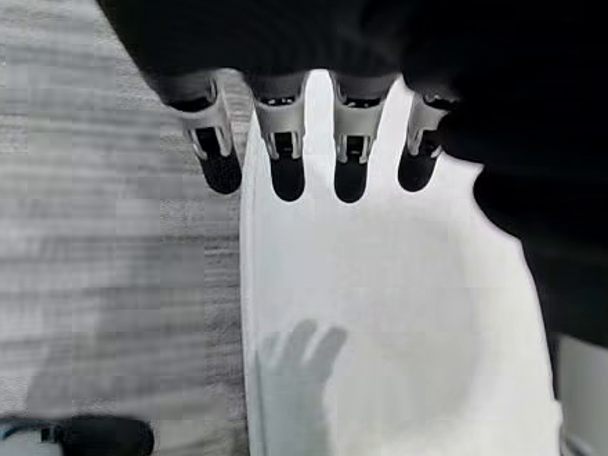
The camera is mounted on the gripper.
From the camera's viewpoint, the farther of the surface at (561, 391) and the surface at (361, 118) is the surface at (361, 118).
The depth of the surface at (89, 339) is 58 centimeters.
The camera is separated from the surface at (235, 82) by 72 centimeters.
